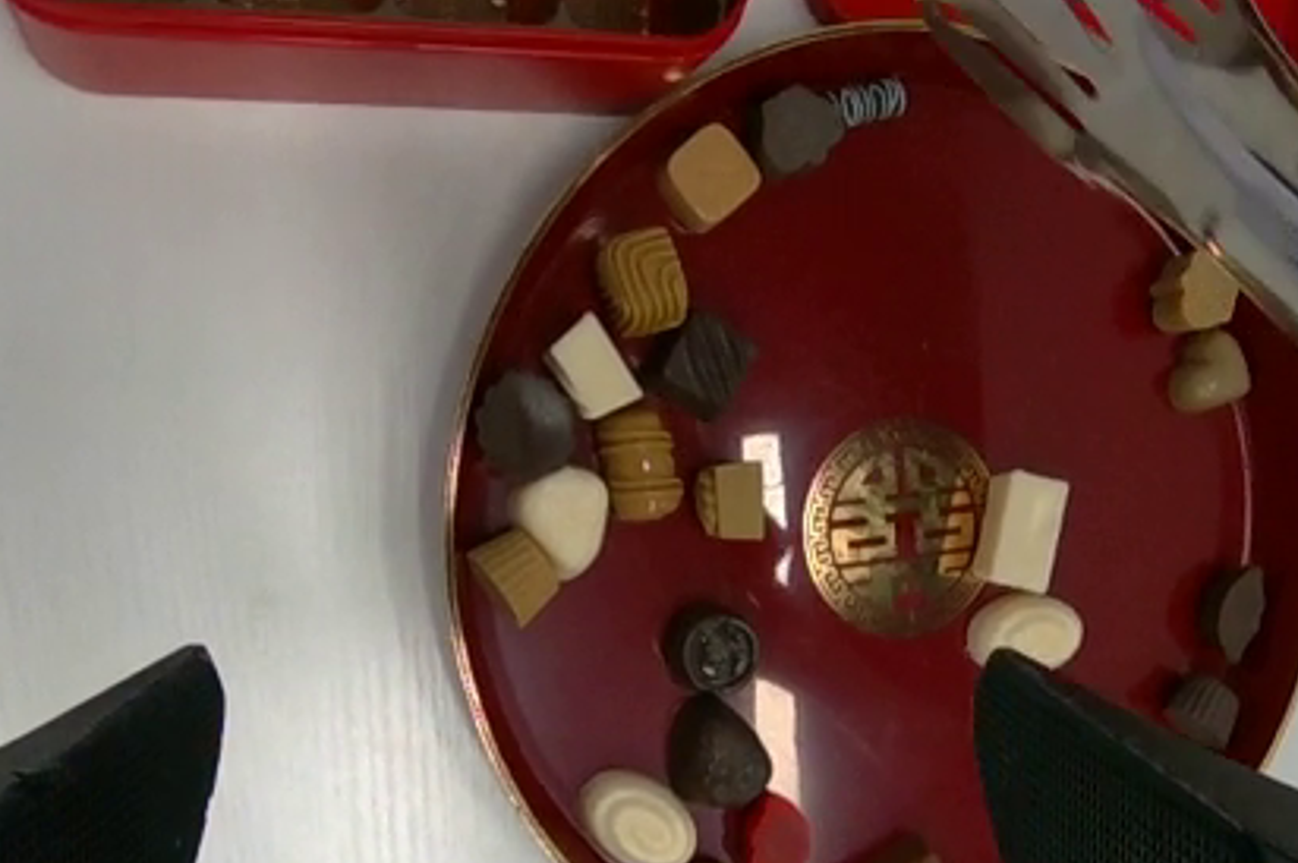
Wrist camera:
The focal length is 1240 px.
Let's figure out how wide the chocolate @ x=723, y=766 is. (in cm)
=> approximately 3.3 cm
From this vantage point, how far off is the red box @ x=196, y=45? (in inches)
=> approximately 11.4 in
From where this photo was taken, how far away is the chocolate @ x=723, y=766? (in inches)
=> approximately 14.5 in
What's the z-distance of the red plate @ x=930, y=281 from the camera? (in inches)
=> approximately 15.6 in
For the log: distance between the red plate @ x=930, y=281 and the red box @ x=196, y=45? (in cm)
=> approximately 22.8 cm
